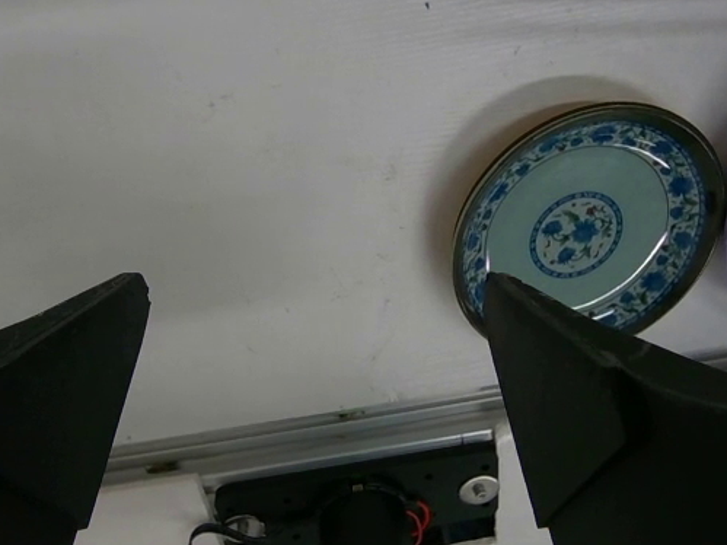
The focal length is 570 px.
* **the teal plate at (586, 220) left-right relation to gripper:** Right
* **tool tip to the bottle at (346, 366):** Not in the image
